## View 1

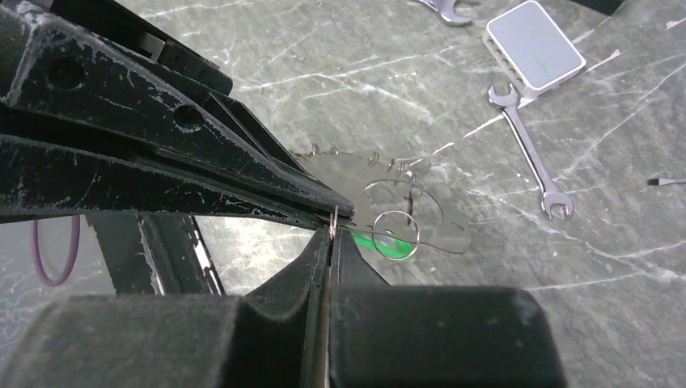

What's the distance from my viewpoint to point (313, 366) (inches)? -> about 2.5 inches
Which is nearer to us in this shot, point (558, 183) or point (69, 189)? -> point (69, 189)
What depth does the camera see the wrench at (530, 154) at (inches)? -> about 15.7 inches
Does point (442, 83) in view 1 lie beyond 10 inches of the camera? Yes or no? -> yes
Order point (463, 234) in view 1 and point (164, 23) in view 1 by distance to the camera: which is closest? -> point (463, 234) in view 1
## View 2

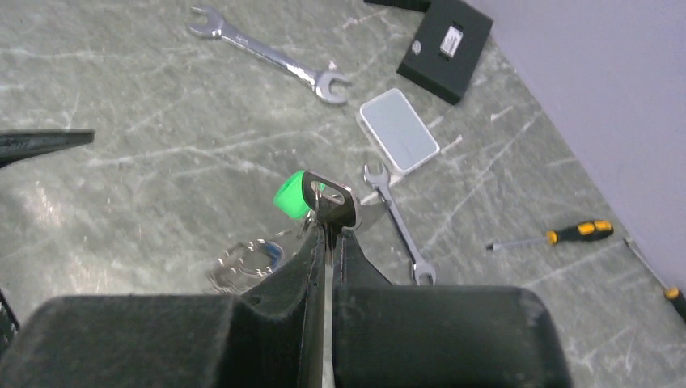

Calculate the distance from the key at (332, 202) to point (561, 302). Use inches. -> about 19.3 inches
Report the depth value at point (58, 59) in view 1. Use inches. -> about 3.1 inches
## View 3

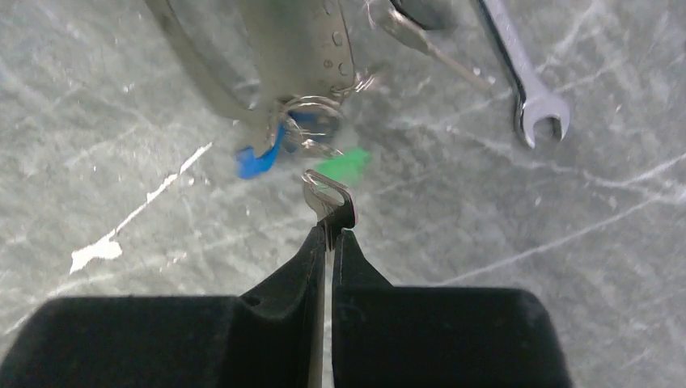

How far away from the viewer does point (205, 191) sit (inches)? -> about 8.0 inches
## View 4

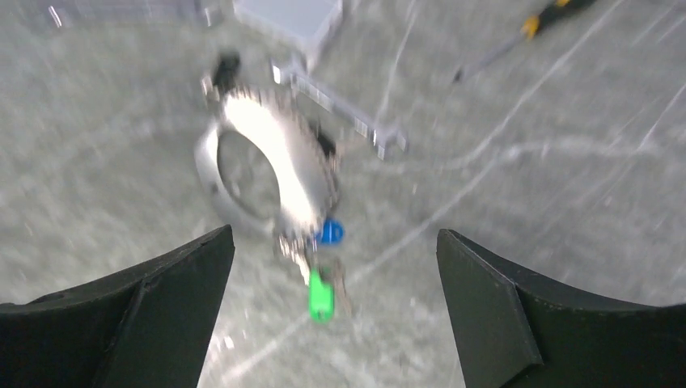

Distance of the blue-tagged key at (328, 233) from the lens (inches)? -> about 13.4 inches
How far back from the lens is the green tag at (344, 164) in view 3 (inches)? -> about 8.2 inches
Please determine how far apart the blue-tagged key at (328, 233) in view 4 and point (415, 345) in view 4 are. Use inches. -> about 5.1 inches
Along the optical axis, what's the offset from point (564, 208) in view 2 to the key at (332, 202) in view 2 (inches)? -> about -15.4 inches
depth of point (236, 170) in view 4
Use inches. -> about 14.1 inches
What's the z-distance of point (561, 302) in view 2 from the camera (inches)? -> about 19.0 inches
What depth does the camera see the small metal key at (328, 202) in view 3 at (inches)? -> about 5.1 inches
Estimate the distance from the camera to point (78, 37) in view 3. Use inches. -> about 7.0 inches
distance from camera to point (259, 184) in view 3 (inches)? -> about 8.1 inches
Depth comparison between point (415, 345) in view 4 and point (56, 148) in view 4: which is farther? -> point (56, 148) in view 4
